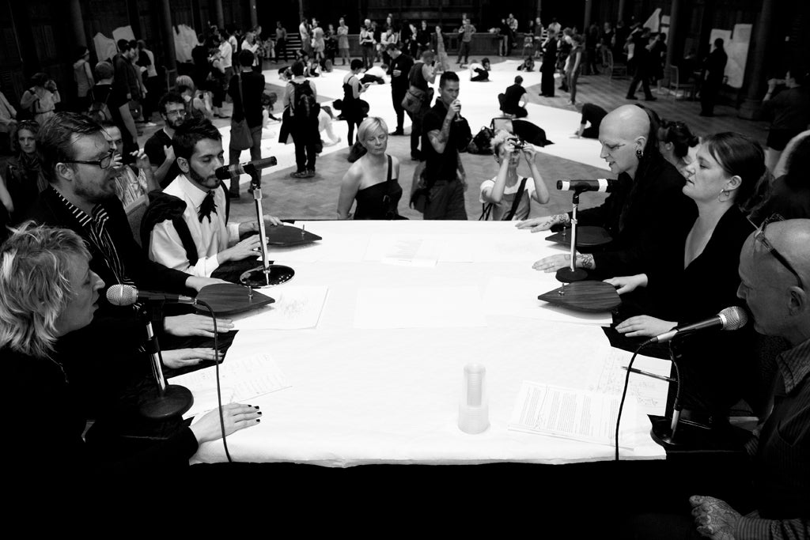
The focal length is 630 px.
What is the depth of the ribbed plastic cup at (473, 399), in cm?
190.5
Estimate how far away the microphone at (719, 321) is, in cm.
168.3
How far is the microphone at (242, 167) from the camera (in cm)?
287.9
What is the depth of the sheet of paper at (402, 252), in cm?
329.7
